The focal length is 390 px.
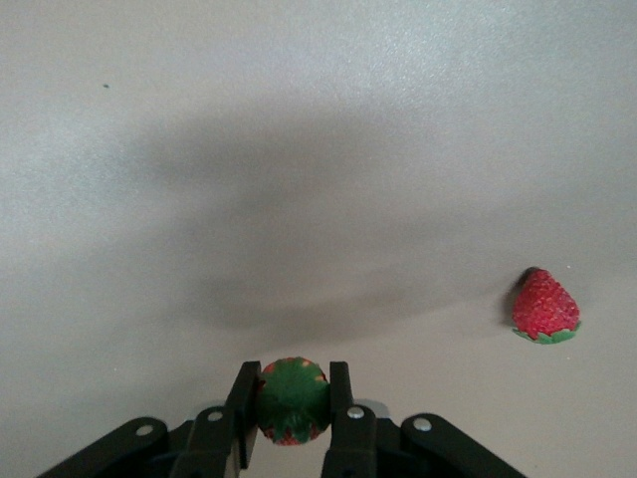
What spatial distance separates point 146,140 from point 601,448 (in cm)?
33.3

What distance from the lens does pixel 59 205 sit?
20.7 centimetres

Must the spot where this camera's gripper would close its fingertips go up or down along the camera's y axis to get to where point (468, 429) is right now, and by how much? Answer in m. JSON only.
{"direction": "down", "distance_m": 0.063}

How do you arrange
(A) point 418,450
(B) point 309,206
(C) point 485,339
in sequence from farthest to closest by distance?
(C) point 485,339 → (B) point 309,206 → (A) point 418,450

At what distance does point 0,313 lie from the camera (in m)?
0.233

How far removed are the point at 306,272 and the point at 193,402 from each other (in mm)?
121

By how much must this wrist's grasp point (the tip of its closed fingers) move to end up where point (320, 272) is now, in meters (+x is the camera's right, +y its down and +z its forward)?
(0.011, -0.042, 0.051)

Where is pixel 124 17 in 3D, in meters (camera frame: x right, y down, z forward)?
(-0.090, -0.102, 0.174)

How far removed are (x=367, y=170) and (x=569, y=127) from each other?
0.098 meters

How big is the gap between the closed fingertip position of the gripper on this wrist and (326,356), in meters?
0.072

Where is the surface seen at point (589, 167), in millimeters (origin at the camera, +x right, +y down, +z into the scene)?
(133, -36, 189)

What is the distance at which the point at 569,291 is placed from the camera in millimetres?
213

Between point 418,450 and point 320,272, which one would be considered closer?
point 418,450

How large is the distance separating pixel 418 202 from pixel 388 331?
0.256 feet

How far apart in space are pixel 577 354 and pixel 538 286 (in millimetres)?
64

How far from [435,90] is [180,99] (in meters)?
0.122

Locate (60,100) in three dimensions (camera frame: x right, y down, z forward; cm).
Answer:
(-12.9, -6.9, 18.8)

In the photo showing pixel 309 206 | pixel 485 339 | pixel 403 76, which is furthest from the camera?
pixel 485 339

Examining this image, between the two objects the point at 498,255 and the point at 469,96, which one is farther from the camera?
the point at 498,255

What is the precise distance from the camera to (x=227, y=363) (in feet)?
0.782

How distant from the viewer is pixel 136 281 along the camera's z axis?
0.221 metres

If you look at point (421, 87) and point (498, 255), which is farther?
point (498, 255)

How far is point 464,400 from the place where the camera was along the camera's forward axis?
24.1 centimetres

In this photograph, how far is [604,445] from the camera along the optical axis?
0.248m

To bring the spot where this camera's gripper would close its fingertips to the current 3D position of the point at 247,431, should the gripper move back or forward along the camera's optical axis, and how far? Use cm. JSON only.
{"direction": "back", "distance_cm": 3.7}

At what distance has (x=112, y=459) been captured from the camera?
0.315 feet

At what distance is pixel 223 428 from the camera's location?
0.362ft
